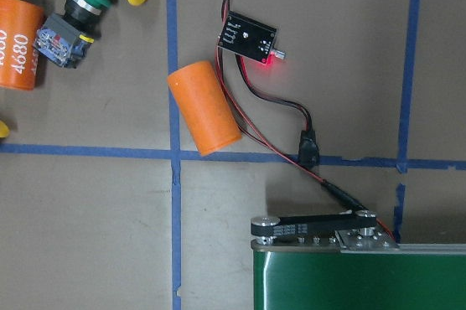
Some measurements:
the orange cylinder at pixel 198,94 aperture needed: 4.3 centimeters
